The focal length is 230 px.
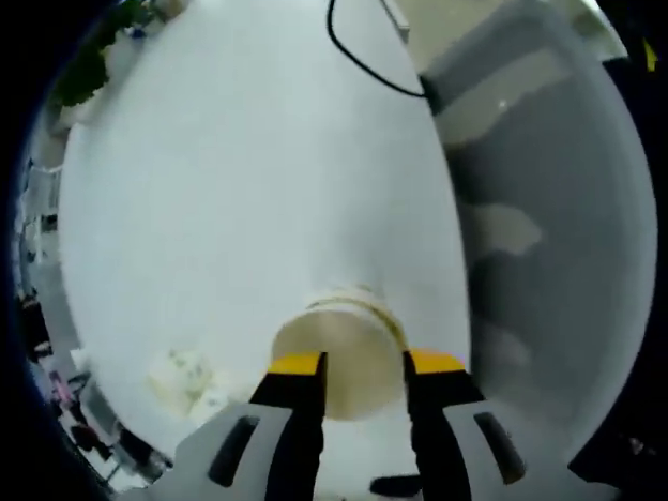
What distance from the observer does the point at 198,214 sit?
222 mm

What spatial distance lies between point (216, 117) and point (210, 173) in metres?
0.073

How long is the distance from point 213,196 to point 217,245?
0.175ft

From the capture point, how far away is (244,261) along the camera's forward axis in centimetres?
22.0

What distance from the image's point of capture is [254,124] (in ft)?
0.705

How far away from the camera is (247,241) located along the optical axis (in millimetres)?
218

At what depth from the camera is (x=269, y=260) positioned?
8.61 inches

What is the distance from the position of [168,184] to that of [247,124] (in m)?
0.125

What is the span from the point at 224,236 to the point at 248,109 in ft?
0.475

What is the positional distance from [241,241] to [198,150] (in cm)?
12.8

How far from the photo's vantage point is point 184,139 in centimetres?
21.7

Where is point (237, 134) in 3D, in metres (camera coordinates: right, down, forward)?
(-0.111, -0.128, 0.215)

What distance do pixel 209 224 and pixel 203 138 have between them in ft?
0.345

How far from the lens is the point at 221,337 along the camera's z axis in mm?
235

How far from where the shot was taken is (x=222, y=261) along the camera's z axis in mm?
224

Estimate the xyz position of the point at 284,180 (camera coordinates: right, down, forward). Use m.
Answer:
(-0.050, -0.069, 0.216)

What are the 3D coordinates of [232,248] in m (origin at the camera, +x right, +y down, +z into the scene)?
(-0.105, -0.002, 0.221)

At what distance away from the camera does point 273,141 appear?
0.709ft
